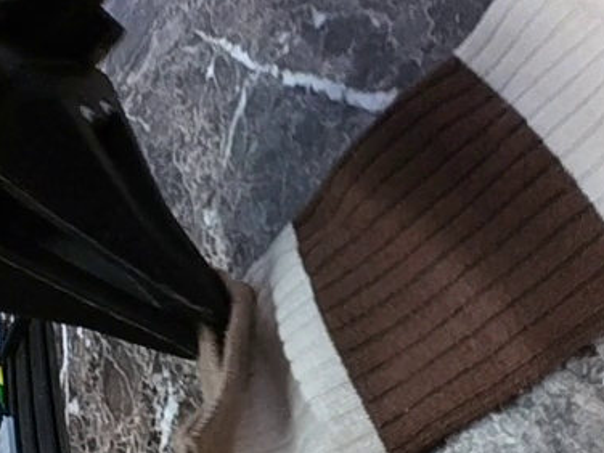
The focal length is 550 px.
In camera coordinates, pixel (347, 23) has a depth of 17.8 cm.
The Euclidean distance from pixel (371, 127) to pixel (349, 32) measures 5.6 cm.
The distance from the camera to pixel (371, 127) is 13.6 cm.
